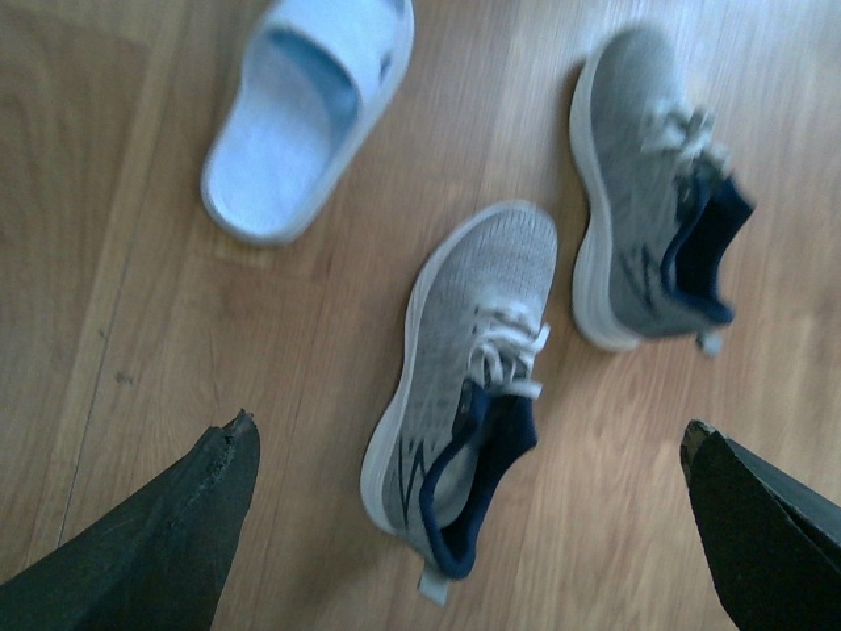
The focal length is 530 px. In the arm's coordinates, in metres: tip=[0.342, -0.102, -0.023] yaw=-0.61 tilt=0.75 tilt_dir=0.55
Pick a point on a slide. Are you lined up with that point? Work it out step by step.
Slide: pixel (309, 113)
Going straight down, the gripper lands at: (279, 403)
Offset right in the picture ≈ 0.000 m
Offset up in the picture ≈ 0.193 m
Picture right, in the arm's axes = (cos(yaw), sin(yaw)) = (cos(-0.61), sin(-0.61)) = (0.820, -0.573)
Picture up, in the arm's axes = (-sin(yaw), cos(yaw)) = (0.573, 0.820)
Move = offset right × picture right + offset up × picture up = 0.000 × (0.820, -0.573) + 0.193 × (0.573, 0.820) = (0.111, 0.158) m
Goal = tip + move = (0.342, -0.102) + (0.111, 0.158) = (0.453, 0.056) m
Length of the move = √(0.111² + 0.158²) = 0.193 m
Lined up (within 0.02 m)? 0.193 ≥ 0.02, so no
